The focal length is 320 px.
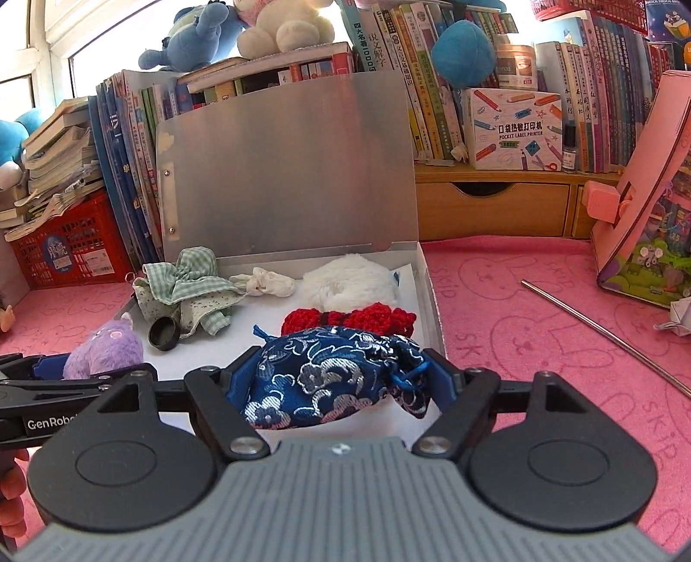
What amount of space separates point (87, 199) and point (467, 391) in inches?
19.71

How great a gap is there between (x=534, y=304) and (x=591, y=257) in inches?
5.60

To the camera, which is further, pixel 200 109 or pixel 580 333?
pixel 200 109

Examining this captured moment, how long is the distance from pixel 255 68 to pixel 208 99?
0.075m

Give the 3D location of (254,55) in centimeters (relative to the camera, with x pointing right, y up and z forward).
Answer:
(-11.2, 28.0, 33.0)

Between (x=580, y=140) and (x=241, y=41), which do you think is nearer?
(x=580, y=140)

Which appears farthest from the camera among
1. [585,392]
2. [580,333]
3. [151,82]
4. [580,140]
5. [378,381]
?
[151,82]

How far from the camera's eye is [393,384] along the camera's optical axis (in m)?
0.118

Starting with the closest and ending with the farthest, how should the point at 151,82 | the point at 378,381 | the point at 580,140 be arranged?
1. the point at 378,381
2. the point at 580,140
3. the point at 151,82

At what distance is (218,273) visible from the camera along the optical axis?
34.6cm

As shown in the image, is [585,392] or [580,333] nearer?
[585,392]

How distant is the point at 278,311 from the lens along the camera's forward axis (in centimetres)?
30.0

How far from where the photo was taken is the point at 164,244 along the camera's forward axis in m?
0.374

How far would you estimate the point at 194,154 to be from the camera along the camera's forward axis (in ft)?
1.136

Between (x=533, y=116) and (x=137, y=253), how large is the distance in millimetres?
561

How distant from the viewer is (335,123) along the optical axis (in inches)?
12.36

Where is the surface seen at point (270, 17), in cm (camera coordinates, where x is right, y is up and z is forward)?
(-9.5, 34.3, 32.0)

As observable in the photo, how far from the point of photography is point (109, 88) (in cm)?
28.7

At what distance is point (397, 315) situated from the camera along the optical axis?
0.685 feet

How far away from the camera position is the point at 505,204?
33.7cm

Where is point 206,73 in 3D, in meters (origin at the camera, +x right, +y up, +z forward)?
(-0.171, 0.255, 0.324)

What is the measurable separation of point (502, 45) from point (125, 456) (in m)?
0.439

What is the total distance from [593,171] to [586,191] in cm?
8.6
